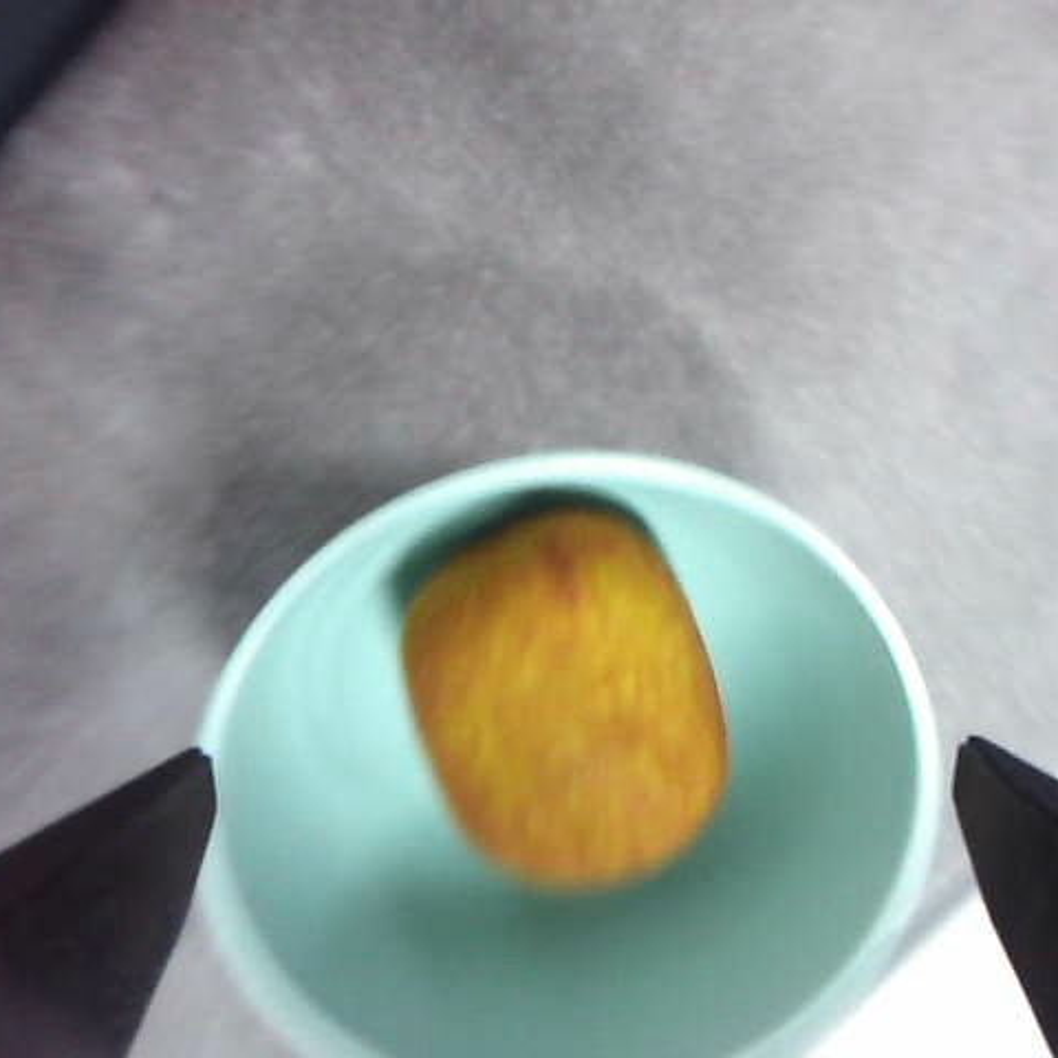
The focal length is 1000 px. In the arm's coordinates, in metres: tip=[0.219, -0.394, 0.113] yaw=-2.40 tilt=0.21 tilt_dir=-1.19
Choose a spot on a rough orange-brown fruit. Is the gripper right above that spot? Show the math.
Rough orange-brown fruit: at (567, 695)
Going straight down, the gripper lands at: (575, 662)
Offset right in the image ≈ -0.001 m
Offset up in the image ≈ -0.006 m
Image right, in the arm's axes = (cos(yaw), sin(yaw)) = (cos(-2.40), sin(-2.40)) = (-0.737, -0.675)
Image up, in the arm's axes = (-sin(yaw), cos(yaw)) = (0.675, -0.737)
Move = offset right × image right + offset up × image up = -0.001 × (-0.737, -0.675) + (-0.006) × (0.675, -0.737) = (-0.003, 0.005) m
Target = tip + move = (0.219, -0.394) + (-0.003, 0.005) = (0.216, -0.389) m
Length of the move = √((-0.003)² + 0.005²) = 0.006 m
Lined up (within 0.02 m)? 0.006 < 0.02, so yes
